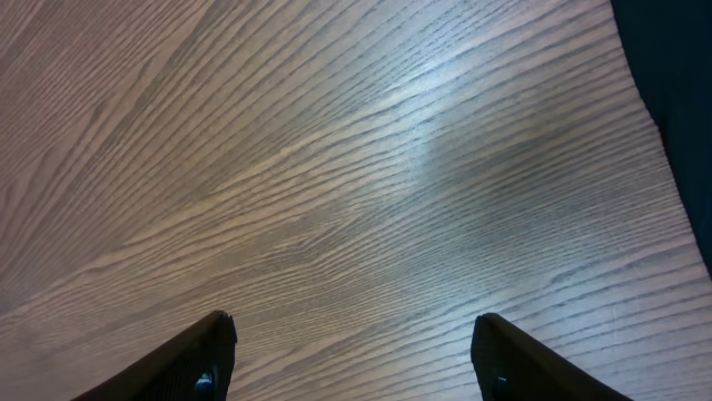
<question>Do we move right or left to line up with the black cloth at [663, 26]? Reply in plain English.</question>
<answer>In this image, the black cloth at [663, 26] sits on the gripper's right.</answer>
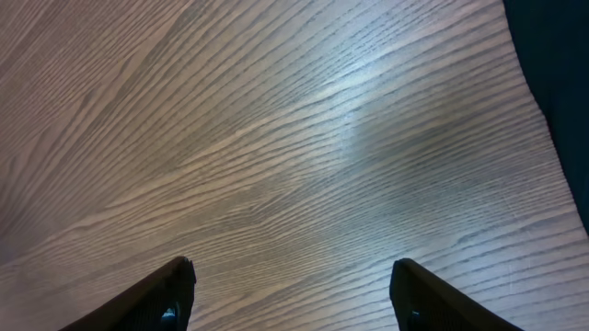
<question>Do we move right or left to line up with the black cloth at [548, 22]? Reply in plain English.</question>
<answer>In this image, the black cloth at [548, 22] sits on the gripper's right.</answer>
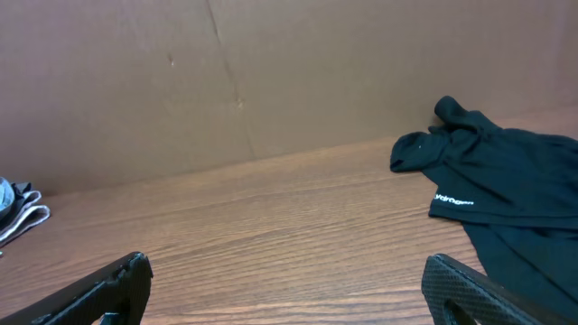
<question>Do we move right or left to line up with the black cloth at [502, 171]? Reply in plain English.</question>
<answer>In this image, the black cloth at [502, 171] sits on the gripper's right.</answer>
